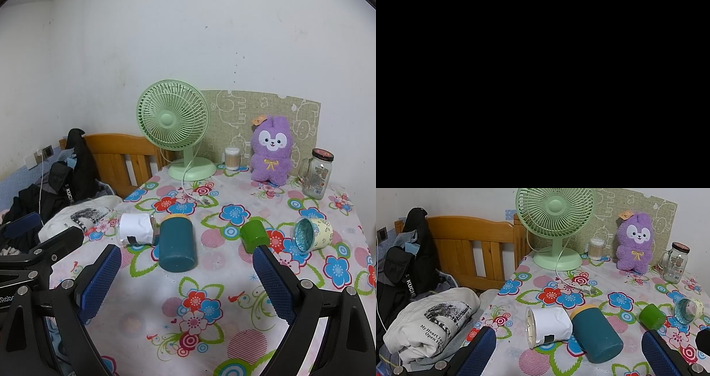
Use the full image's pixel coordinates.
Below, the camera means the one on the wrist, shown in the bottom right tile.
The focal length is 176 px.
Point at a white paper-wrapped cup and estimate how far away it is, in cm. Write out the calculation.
Pixel: (548, 327)
Endpoints: (545, 307), (552, 342)
Size in pixels = sqrt((552 - 545)^2 + (342 - 307)^2) = 36 px
True size ≈ 6.4 cm
Depth = focal length * true size / size in pixels = 176 * 6.4 / 36 = 31.3 cm
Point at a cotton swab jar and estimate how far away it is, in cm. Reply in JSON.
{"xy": [596, 249], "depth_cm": 65.6}
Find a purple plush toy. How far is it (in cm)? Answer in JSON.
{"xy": [636, 242], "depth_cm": 57.5}
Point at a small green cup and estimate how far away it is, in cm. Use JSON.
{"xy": [651, 316], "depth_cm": 35.2}
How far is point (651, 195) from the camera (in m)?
0.568
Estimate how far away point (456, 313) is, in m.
0.473
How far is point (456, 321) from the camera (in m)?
0.450
